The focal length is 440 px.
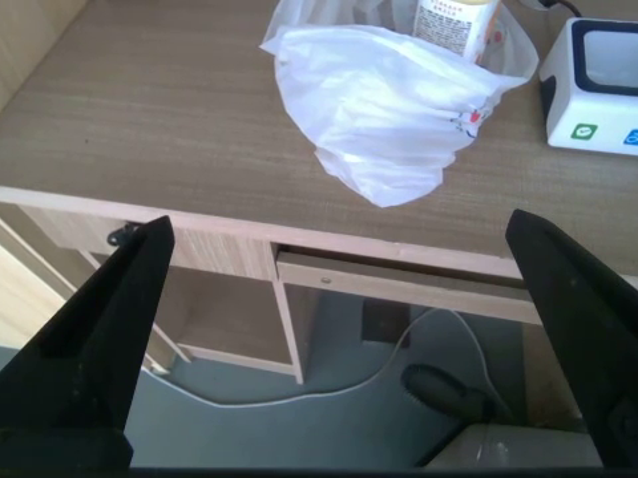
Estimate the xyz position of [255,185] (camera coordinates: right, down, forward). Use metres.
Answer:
(-0.056, -0.047, 0.381)

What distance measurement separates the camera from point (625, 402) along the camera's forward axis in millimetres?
84

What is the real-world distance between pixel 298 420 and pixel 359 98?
755 mm

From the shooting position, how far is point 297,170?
0.391 m

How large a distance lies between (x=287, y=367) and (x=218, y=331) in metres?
0.159

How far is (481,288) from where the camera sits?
0.427 metres

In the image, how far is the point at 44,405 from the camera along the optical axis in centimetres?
6.9

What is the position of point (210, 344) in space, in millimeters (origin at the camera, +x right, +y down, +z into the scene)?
(-221, 215, 872)

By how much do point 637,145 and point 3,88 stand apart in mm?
609

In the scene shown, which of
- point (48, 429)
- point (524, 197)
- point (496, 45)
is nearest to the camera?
point (48, 429)

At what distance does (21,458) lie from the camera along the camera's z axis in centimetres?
6.0

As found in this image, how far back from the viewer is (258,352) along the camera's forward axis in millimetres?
865

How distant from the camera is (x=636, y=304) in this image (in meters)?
0.089

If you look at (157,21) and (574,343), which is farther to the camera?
(157,21)

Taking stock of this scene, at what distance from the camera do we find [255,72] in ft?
1.542

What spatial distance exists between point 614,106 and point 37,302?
28.25 inches

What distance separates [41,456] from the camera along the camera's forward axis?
61mm

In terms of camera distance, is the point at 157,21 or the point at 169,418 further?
the point at 169,418

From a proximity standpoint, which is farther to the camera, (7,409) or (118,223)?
(118,223)

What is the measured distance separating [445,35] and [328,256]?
22.4 cm

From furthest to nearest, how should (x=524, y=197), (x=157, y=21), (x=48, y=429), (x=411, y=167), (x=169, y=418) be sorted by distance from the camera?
(x=169, y=418) > (x=157, y=21) > (x=524, y=197) > (x=411, y=167) > (x=48, y=429)

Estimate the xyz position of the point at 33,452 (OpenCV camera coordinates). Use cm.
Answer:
(-4.2, 3.1, 6.1)

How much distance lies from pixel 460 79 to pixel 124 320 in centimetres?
30.4
